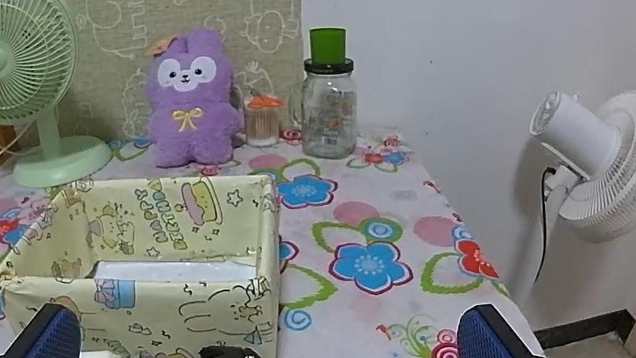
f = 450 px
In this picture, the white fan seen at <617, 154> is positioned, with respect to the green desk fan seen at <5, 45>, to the right.
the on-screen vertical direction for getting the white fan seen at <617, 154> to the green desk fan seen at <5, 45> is up
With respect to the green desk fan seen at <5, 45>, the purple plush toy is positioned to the right in the frame.
